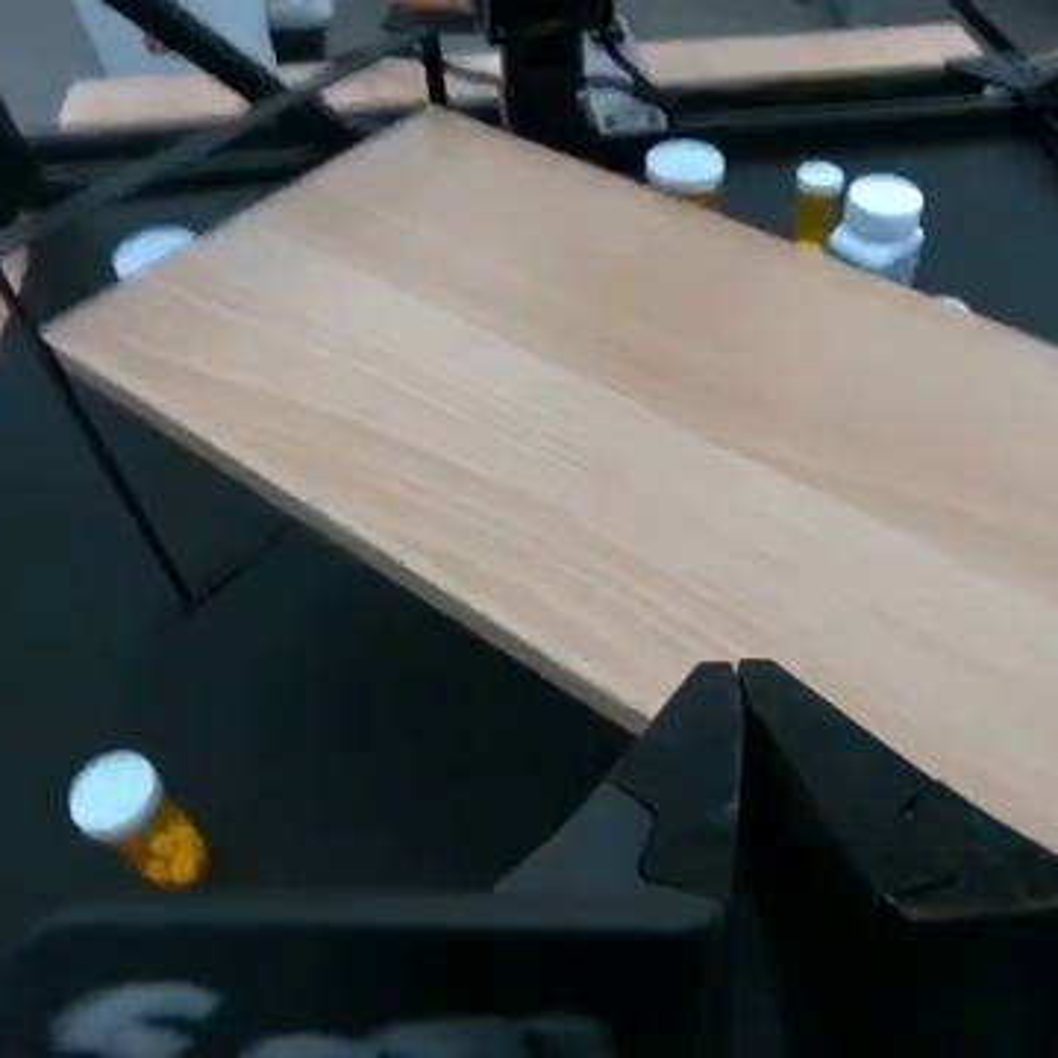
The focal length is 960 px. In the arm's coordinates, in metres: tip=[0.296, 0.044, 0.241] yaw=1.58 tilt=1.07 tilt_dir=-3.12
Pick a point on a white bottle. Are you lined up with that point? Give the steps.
White bottle: at (874, 245)
Spot straight below the gripper: (701, 978)
Offset right in the image ≈ 0.108 m
Offset up in the image ≈ 0.389 m
Image right, in the arm's axes = (cos(yaw), sin(yaw)) = (cos(1.58), sin(1.58)) = (-0.009, 1.000)
Image up, in the arm's axes = (-sin(yaw), cos(yaw)) = (-1.000, -0.009)
Move = offset right × image right + offset up × image up = 0.108 × (-0.009, 1.000) + 0.389 × (-1.000, -0.009) = (-0.390, 0.104) m
Target = tip + move = (0.296, 0.044) + (-0.390, 0.104) = (-0.094, 0.148) m
Length of the move = √((-0.390)² + 0.104²) = 0.404 m
Lined up (within 0.02 m)? 0.404 ≥ 0.02, so no
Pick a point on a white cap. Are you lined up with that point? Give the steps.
White cap: at (116, 797)
Spot straight below the gripper: (701, 978)
Offset right in the image ≈ -0.182 m
Offset up in the image ≈ 0.076 m
Image right, in the arm's axes = (cos(yaw), sin(yaw)) = (cos(1.58), sin(1.58)) = (-0.009, 1.000)
Image up, in the arm's axes = (-sin(yaw), cos(yaw)) = (-1.000, -0.009)
Move = offset right × image right + offset up × image up = -0.182 × (-0.009, 1.000) + 0.076 × (-1.000, -0.009) = (-0.074, -0.183) m
Target = tip + move = (0.296, 0.044) + (-0.074, -0.183) = (0.222, -0.139) m
Length of the move = √((-0.074)² + (-0.183)²) = 0.197 m
Lined up (within 0.02 m)? 0.197 ≥ 0.02, so no
